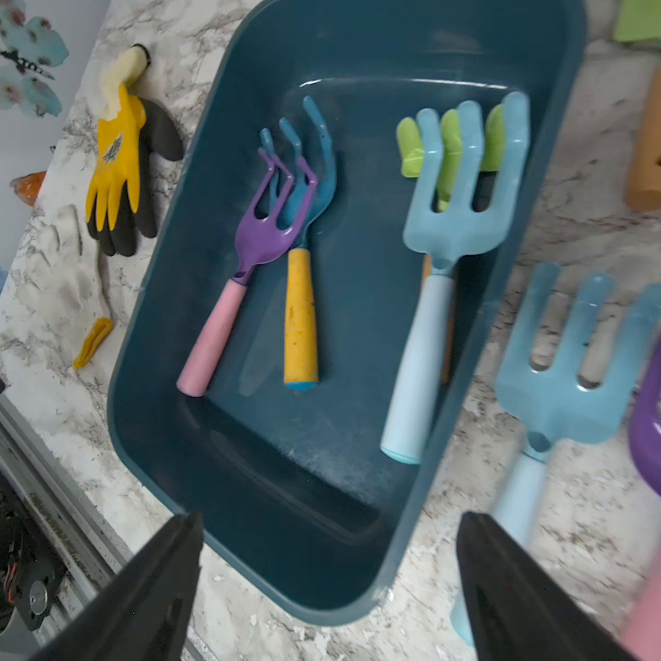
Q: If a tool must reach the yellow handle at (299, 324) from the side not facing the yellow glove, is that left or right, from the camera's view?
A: right
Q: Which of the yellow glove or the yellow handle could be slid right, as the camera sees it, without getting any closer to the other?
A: the yellow handle
